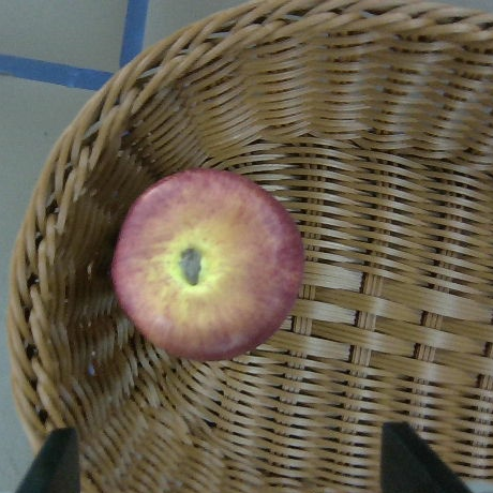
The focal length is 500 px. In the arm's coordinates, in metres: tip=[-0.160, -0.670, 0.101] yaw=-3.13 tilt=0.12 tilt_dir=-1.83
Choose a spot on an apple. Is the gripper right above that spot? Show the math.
Apple: pixel (207, 265)
Spot straight below the gripper: (212, 382)
Gap right in the image: about -0.004 m
Gap up in the image: about 0.056 m
Image right, in the arm's axes = (cos(yaw), sin(yaw)) = (cos(-3.13), sin(-3.13)) = (-1.000, -0.012)
Image up, in the arm's axes = (-sin(yaw), cos(yaw)) = (0.012, -1.000)
Move = gap right * image right + gap up * image up = -0.004 * (-1.000, -0.012) + 0.056 * (0.012, -1.000) = (0.005, -0.056) m
Target = tip + move = (-0.160, -0.670) + (0.005, -0.056) = (-0.155, -0.726) m
Distance to move = sqrt(0.005^2 + (-0.056)^2) = 0.056 m
Lined up (within 0.02 m)? 0.056 >= 0.02, so no
